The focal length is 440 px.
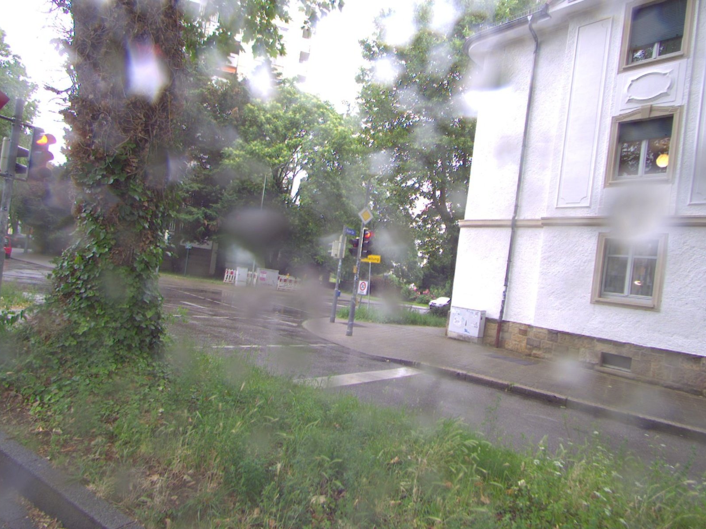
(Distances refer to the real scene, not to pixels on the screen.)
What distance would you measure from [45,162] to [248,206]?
88.6ft

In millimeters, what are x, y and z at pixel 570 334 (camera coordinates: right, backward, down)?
(5853, -11622, 1815)

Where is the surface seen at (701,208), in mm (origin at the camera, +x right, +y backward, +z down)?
(7980, -9954, -1228)

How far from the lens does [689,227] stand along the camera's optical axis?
396 inches

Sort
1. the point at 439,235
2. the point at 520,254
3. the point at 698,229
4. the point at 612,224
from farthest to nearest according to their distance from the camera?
1. the point at 439,235
2. the point at 520,254
3. the point at 612,224
4. the point at 698,229

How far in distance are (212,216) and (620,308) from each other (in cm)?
2765

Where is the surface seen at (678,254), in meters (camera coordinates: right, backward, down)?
(7.63, -10.17, -0.22)

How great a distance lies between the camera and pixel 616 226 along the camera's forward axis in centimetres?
1119

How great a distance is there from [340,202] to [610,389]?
2819 centimetres

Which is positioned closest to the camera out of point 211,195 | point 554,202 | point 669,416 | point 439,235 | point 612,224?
point 669,416

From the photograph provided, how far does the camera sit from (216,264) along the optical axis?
47146 mm

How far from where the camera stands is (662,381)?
998 cm

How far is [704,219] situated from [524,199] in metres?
4.61

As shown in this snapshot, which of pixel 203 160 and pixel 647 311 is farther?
pixel 203 160

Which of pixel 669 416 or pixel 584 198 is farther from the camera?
pixel 584 198

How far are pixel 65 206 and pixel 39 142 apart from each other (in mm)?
36481

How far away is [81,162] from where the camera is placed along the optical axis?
104 feet

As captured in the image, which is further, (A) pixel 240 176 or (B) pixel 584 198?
(A) pixel 240 176

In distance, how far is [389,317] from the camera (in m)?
17.9

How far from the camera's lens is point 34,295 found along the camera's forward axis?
9.50 m

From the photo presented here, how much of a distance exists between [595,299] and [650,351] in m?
1.68

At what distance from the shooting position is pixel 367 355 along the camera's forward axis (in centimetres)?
1023

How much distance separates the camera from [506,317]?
1339 cm
